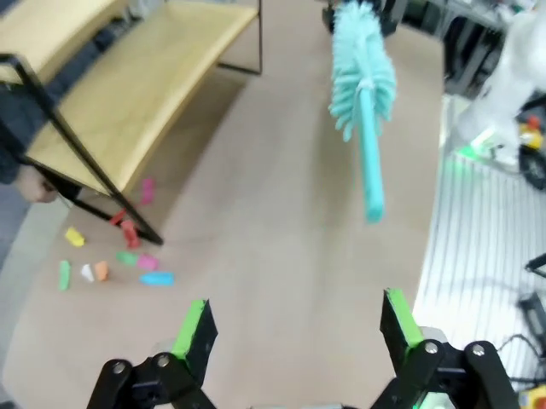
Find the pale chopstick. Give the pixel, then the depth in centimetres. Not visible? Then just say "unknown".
unknown
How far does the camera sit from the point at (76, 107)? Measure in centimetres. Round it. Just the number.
36
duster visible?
Yes.
